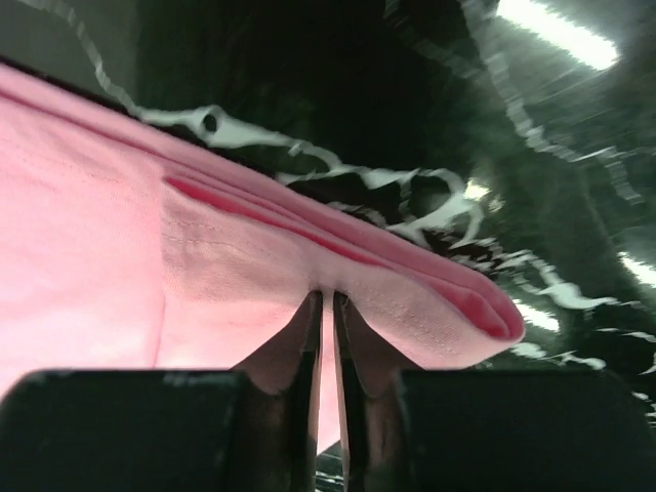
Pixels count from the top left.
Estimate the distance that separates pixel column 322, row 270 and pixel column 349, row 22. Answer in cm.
Close to 7.3 centimeters.
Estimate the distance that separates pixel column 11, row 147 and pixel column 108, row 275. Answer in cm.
Close to 5.5 centimeters.
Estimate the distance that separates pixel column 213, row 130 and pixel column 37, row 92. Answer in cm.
Close to 4.9 centimeters.
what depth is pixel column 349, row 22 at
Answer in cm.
Roughly 8.4 centimeters.
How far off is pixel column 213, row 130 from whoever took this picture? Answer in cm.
10.8 centimeters from the camera.
